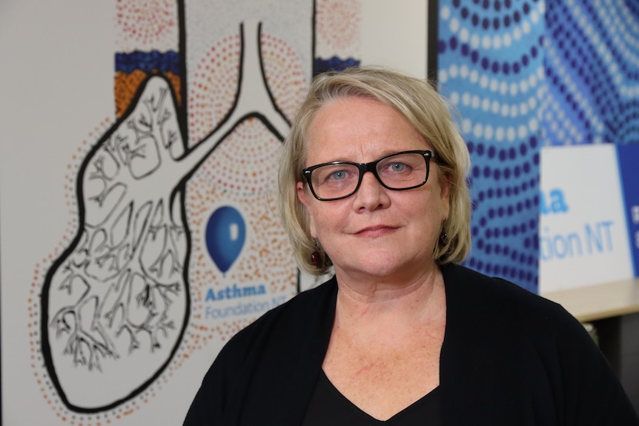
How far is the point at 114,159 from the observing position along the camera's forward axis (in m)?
2.12

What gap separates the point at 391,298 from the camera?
1477 millimetres

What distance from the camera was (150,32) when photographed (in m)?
2.17

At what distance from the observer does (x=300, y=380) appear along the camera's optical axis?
1417 millimetres

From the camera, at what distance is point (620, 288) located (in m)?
3.91

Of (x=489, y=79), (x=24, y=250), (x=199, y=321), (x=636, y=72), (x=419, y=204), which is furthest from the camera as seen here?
(x=636, y=72)

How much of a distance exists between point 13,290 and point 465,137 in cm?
200

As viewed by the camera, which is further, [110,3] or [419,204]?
[110,3]

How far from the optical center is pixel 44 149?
1996mm

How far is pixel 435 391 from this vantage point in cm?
133

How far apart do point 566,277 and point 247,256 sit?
2.14m

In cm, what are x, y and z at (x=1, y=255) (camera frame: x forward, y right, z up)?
(195, -89, -12)

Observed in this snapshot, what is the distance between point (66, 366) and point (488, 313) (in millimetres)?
1309

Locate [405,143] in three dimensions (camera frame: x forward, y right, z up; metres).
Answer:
(1.43, 0.18, 0.14)

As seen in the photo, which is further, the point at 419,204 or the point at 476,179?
the point at 476,179

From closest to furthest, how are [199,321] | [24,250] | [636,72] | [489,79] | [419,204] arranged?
1. [419,204]
2. [24,250]
3. [199,321]
4. [489,79]
5. [636,72]

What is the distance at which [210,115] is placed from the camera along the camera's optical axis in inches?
91.3

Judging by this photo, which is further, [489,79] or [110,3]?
[489,79]

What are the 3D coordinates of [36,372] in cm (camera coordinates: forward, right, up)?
(203, -83, -47)

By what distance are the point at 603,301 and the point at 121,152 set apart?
102 inches

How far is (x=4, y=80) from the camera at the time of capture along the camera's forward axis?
1.91 meters

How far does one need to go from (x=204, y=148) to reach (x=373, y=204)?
109 cm

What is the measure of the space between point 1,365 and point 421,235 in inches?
50.9
